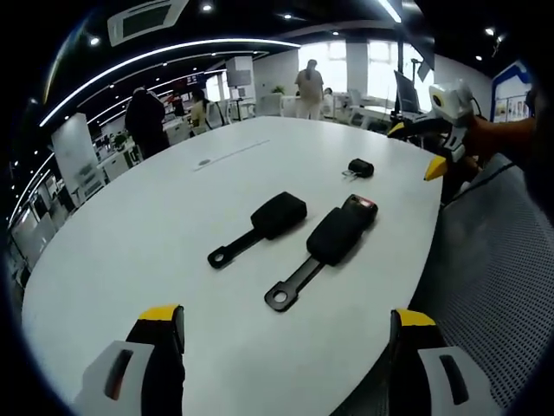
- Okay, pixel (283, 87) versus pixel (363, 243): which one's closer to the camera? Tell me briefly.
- Pixel (363, 243) is the nearer one.
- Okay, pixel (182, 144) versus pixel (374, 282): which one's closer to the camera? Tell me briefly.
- Pixel (374, 282) is the nearer one.
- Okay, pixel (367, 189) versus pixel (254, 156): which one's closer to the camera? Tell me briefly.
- Pixel (367, 189) is the nearer one.
